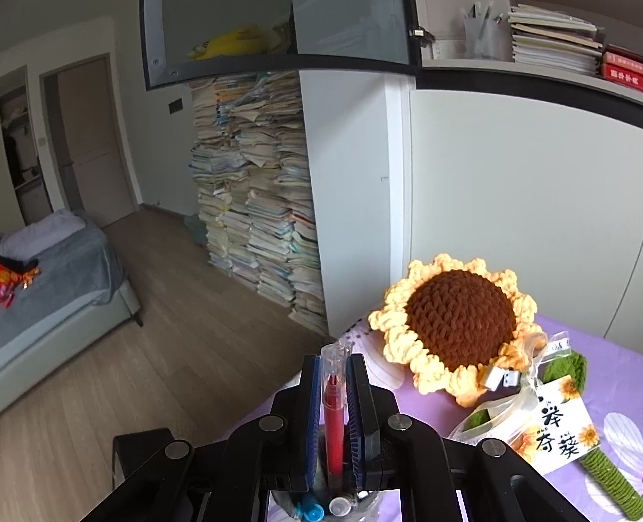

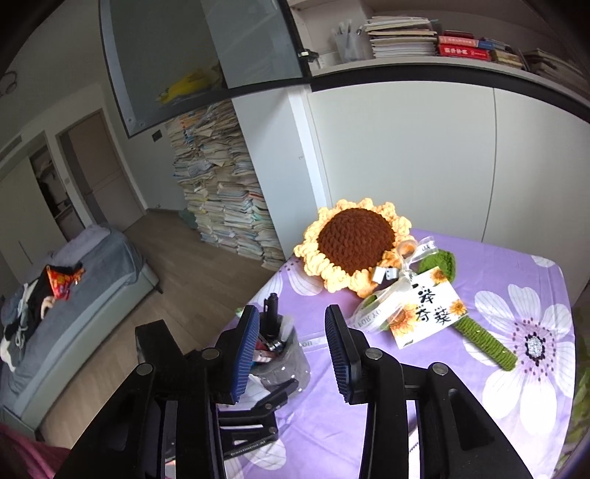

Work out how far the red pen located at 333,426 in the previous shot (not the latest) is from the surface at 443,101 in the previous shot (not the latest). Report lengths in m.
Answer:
0.606 m
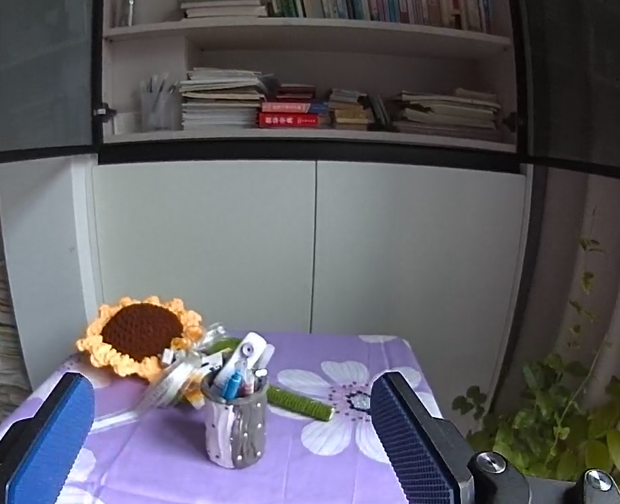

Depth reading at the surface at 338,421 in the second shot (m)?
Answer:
0.203 m
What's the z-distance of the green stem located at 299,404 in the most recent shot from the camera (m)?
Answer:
0.528 m
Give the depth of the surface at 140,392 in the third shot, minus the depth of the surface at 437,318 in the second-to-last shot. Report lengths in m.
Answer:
0.298 m
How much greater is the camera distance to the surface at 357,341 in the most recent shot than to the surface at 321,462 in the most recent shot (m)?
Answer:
0.308 m
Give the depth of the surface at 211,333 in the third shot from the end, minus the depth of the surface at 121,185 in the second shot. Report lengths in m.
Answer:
-1.603 m
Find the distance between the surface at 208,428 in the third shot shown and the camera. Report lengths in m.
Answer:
0.416 m
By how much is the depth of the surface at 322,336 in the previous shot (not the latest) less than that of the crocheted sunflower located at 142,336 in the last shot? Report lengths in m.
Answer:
0.279 m
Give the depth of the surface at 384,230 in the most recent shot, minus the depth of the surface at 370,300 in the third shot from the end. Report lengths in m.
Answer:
0.127 m
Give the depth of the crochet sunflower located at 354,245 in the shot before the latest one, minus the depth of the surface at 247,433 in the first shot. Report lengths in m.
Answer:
0.267 m
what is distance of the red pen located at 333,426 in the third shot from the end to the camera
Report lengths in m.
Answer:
0.108 m
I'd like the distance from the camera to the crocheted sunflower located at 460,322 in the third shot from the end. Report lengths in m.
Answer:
0.289 m
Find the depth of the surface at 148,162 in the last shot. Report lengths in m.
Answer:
0.886 m
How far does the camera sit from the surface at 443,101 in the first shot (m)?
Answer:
0.516 m
